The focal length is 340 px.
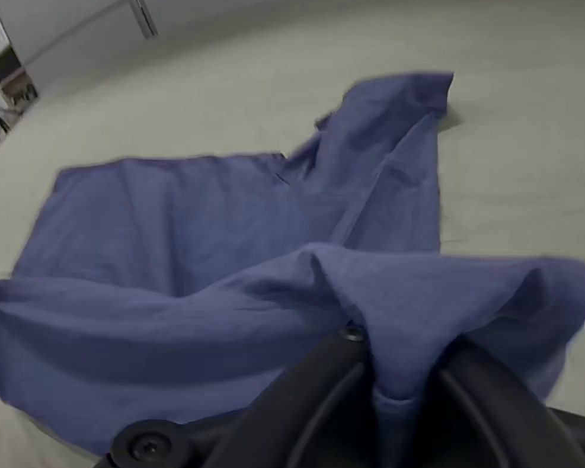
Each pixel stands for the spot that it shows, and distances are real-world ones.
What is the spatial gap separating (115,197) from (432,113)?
1.220 ft

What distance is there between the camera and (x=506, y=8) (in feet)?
1.296

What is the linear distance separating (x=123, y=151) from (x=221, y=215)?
25.3cm

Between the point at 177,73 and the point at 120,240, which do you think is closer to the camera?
the point at 120,240

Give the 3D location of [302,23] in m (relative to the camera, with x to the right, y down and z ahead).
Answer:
(-0.002, -0.389, 0.554)

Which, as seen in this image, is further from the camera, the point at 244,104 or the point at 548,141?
the point at 244,104

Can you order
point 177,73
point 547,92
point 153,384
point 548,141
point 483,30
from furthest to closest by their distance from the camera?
1. point 177,73
2. point 483,30
3. point 547,92
4. point 548,141
5. point 153,384

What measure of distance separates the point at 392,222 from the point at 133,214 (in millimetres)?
274

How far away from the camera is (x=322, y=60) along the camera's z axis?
16.84 inches

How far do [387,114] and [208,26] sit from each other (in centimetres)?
70.9

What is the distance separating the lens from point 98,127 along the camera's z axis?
551mm

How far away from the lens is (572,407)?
13.1cm

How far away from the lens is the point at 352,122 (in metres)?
0.275

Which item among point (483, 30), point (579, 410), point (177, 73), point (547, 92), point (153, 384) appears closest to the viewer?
point (579, 410)

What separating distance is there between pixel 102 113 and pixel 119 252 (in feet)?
1.340

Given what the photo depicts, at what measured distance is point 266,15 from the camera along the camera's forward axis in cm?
66.4

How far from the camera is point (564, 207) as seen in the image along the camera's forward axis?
19.3 centimetres

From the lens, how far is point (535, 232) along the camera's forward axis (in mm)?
195

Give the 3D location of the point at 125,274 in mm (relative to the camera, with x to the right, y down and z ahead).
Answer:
(-161, 43, 307)

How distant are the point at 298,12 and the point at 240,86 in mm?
311

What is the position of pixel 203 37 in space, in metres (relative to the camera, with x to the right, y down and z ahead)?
(-0.237, -0.437, 0.696)

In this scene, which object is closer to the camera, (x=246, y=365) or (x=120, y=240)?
(x=246, y=365)

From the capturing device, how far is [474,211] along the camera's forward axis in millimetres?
223
